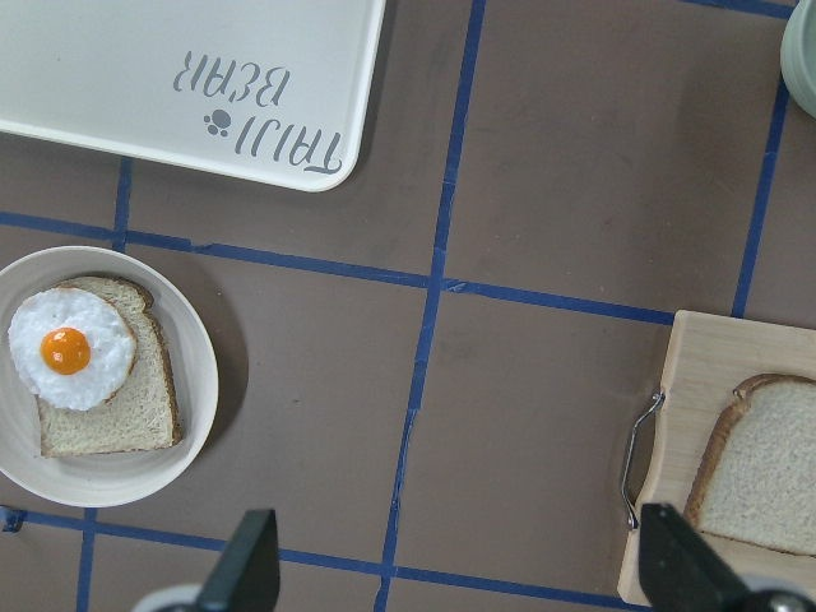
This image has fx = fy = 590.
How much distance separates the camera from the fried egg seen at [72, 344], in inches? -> 17.1
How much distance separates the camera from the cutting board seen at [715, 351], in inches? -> 17.7
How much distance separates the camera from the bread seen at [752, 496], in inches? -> 17.8
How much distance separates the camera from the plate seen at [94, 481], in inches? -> 18.2
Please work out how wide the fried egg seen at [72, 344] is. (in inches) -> 3.6
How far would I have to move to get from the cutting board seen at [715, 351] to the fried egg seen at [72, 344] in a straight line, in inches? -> 18.9
